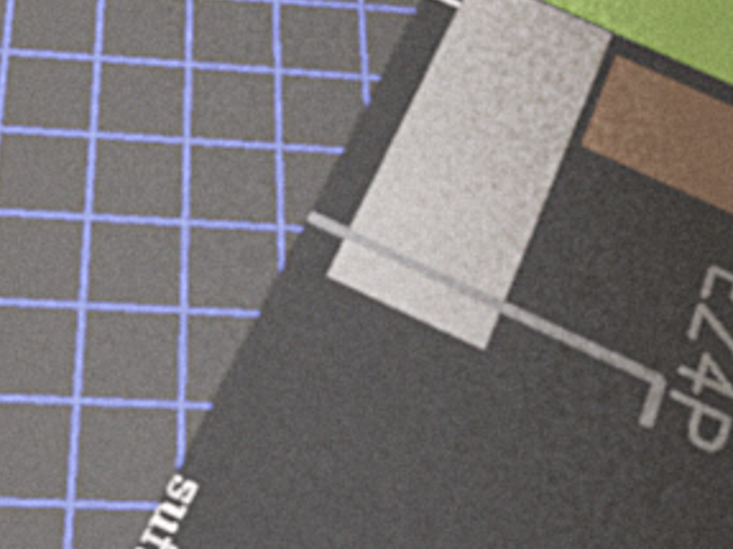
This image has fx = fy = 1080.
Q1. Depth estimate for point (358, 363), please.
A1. Somewhere near 24.4 cm.

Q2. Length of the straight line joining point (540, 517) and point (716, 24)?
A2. Just about 15.4 cm.

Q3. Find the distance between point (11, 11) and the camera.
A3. Point (11, 11) sits about 26.6 cm away.

